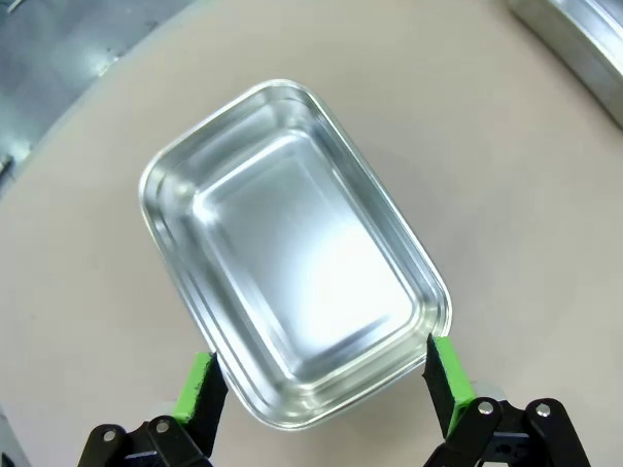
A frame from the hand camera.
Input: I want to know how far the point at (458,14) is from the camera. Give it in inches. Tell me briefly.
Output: The estimated depth of the point at (458,14) from the camera is 10.4in.
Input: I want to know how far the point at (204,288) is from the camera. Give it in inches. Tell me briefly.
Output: The estimated depth of the point at (204,288) from the camera is 8.8in.
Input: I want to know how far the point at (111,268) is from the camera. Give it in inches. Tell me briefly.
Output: The estimated depth of the point at (111,268) from the camera is 10.8in.
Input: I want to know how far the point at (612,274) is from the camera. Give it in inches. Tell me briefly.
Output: The estimated depth of the point at (612,274) from the camera is 8.5in.
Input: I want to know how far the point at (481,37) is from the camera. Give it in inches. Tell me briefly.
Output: The estimated depth of the point at (481,37) from the camera is 10.2in.
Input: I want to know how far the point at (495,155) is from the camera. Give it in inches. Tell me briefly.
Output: The estimated depth of the point at (495,155) from the camera is 9.6in.
